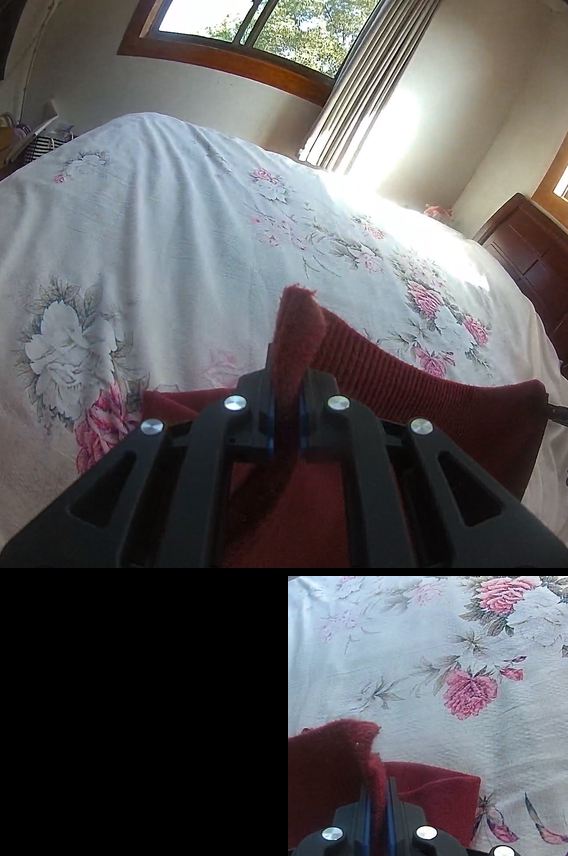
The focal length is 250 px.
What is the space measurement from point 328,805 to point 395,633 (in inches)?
17.24

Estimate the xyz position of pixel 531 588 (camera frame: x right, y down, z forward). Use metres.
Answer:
(0.212, -0.243, 0.416)

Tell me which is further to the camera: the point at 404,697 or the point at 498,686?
the point at 404,697

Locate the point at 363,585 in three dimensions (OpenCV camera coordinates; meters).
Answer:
(-0.190, -0.422, 0.713)

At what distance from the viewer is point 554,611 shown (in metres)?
0.362

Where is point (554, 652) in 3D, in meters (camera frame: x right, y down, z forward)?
(0.185, -0.088, 0.319)

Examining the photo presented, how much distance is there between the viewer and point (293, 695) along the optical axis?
516mm

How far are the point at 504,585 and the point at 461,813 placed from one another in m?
0.441

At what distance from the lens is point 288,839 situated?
12.2cm

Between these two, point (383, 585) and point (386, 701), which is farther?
point (383, 585)

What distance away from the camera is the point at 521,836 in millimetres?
214

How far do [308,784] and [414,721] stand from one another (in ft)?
0.771

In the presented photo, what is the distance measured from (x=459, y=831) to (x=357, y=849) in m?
0.185

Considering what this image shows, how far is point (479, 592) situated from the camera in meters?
0.472

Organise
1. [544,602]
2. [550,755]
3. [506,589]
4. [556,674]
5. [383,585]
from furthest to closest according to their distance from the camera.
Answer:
[383,585], [506,589], [544,602], [556,674], [550,755]

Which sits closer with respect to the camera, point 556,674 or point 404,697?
point 556,674

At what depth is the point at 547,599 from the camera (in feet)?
1.263

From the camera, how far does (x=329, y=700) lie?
0.457 meters

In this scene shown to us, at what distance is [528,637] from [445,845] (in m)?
0.361

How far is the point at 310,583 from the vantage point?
0.910m

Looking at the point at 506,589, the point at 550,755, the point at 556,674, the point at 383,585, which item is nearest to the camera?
the point at 550,755

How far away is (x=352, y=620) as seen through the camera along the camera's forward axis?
0.604m

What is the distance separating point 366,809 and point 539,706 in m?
0.258
